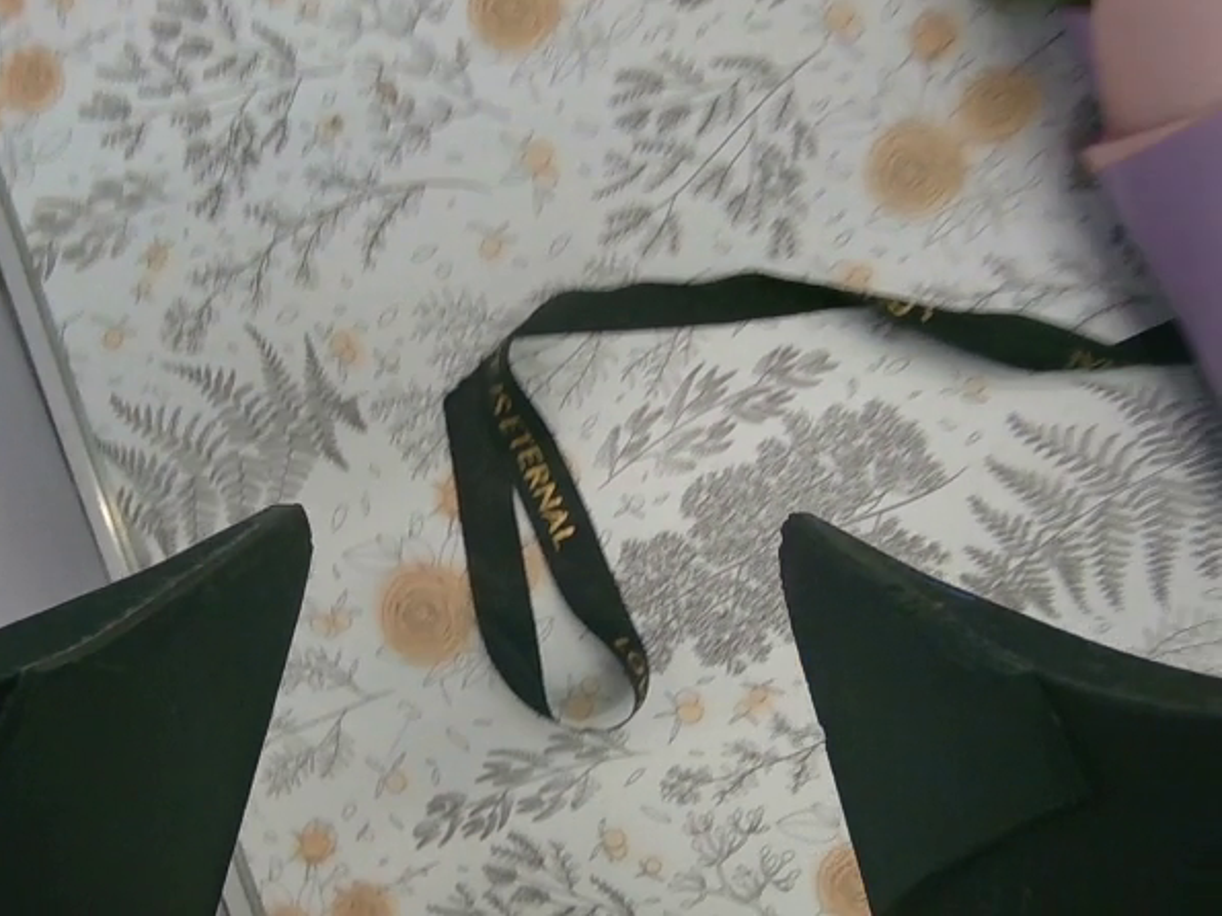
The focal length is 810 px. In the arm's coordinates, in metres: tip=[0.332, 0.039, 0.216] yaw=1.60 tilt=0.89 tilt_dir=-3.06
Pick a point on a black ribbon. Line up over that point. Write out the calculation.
Black ribbon: pixel (508, 459)
Where the gripper would land: (578, 476)
Gap right in the image ≈ -0.030 m
Gap up in the image ≈ 0.007 m
Image right, in the arm's axes = (cos(yaw), sin(yaw)) = (cos(1.60), sin(1.60)) = (-0.029, 1.000)
Image up, in the arm's axes = (-sin(yaw), cos(yaw)) = (-1.000, -0.029)
Move = gap right · image right + gap up · image up = -0.030 · (-0.029, 1.000) + 0.007 · (-1.000, -0.029) = (-0.006, -0.030) m
Target = tip + move = (0.332, 0.039) + (-0.006, -0.030) = (0.326, 0.009) m
Length of the move = √((-0.006)² + (-0.030)²) = 0.031 m
Lined up before moving (within 0.02 m)? 0.031 ≥ 0.02, so no
